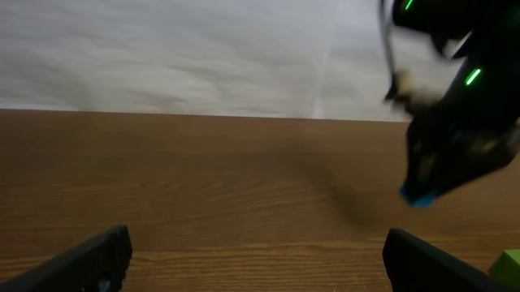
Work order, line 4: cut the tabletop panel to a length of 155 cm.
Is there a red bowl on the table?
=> No
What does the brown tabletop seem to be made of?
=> Wood or wood-look material
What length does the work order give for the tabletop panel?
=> 155 cm
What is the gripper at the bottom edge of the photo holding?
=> Nothing
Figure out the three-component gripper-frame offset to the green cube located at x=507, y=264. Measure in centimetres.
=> right 26.9, down 16.9, forward 14.6
